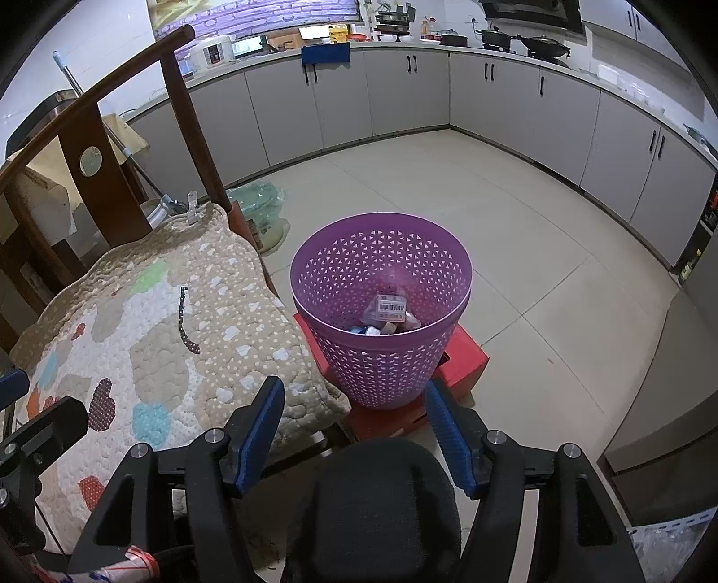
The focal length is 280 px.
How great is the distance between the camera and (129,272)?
0.373 meters

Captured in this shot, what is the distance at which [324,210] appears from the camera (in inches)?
46.32

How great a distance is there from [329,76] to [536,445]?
1968mm

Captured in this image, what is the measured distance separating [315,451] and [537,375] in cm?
60.0

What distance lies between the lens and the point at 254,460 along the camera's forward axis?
7.3cm

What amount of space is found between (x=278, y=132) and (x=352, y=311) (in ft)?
4.794

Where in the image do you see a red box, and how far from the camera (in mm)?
(467,359), 492 mm

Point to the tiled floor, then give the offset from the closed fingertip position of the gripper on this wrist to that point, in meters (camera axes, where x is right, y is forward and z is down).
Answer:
(516, 224), offset (0.700, 0.870, -0.400)

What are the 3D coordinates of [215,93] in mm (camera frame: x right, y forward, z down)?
(-743, 1003, -1161)

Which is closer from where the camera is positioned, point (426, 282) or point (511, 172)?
point (426, 282)

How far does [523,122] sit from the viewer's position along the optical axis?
1236 mm

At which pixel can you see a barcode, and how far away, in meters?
(391, 307), 0.431 meters

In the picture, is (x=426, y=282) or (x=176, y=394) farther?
(x=426, y=282)

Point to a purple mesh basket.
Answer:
(382, 359)

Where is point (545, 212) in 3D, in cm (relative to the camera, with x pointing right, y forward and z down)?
(93.5, 104.9, -47.2)

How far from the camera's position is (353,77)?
1.281 metres

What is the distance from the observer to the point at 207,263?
0.332 m

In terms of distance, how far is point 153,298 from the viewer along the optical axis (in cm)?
31.0

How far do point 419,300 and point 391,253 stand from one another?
9.6 centimetres

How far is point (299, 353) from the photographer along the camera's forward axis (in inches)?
9.05

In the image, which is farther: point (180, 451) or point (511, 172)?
point (511, 172)
